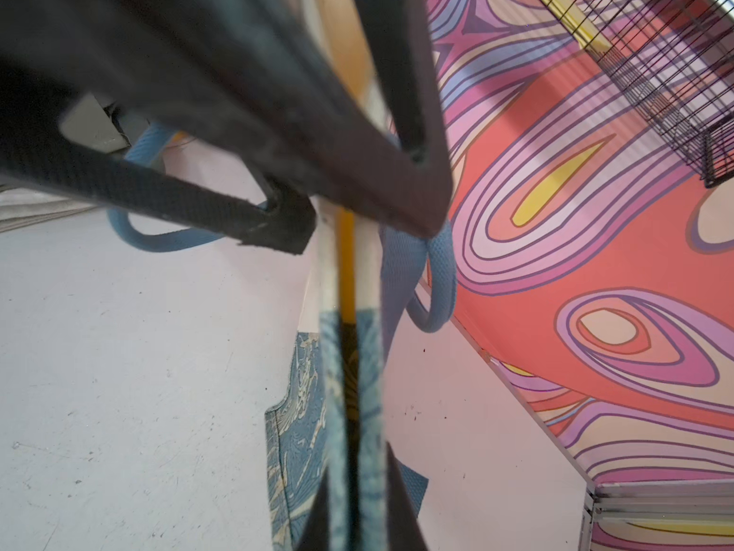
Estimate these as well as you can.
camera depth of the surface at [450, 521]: 40.2 centimeters.
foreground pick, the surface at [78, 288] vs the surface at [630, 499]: The surface at [78, 288].
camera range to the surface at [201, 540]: 28.6 centimeters.
